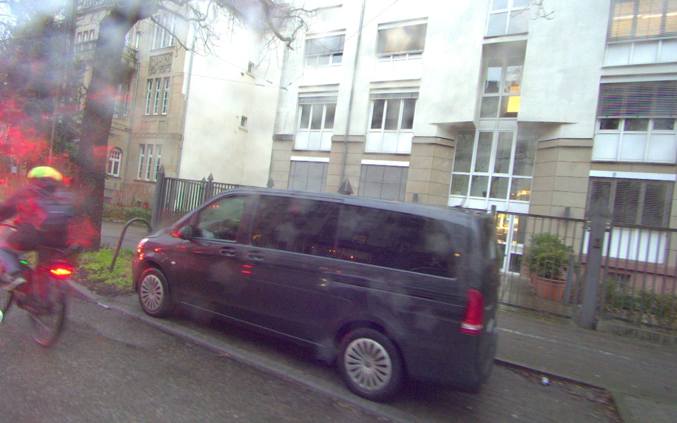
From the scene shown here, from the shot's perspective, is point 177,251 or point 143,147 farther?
point 143,147

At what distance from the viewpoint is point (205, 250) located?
4.35m

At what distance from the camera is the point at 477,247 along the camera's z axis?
298 centimetres

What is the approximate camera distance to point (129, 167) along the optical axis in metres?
23.6

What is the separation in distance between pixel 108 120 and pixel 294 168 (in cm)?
1012

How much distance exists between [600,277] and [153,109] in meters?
24.3

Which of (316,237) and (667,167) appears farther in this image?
(667,167)

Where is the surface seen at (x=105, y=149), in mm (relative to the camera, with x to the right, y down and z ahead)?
(-4847, -1229, 7567)

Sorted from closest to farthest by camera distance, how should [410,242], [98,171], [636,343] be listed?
[410,242], [636,343], [98,171]

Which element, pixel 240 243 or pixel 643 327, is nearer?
pixel 240 243

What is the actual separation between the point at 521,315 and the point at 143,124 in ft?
78.6

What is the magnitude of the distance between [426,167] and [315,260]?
11.4 meters

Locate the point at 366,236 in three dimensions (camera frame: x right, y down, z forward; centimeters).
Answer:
(28, 24, 356)

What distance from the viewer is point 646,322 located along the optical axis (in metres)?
7.42

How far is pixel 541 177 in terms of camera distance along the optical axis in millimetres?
12637

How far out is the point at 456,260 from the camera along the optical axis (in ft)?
10.1

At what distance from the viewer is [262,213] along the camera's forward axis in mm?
4125

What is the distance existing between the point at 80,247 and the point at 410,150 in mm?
12780

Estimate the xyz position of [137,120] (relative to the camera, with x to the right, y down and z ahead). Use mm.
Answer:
(-12908, -5618, 23466)

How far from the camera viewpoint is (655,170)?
35.9ft

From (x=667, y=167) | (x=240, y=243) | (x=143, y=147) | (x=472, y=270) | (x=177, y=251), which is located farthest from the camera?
(x=143, y=147)

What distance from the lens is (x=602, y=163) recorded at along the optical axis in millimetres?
11578

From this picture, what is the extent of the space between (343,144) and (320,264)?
13.0 metres
